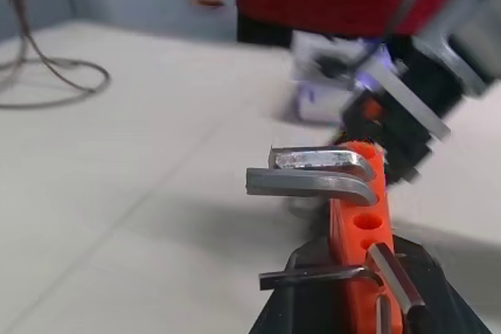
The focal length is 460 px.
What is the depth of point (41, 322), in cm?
26.1
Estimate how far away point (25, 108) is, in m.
0.472
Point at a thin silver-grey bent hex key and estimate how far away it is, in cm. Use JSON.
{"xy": [264, 181], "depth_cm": 7.8}
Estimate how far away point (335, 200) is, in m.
0.090
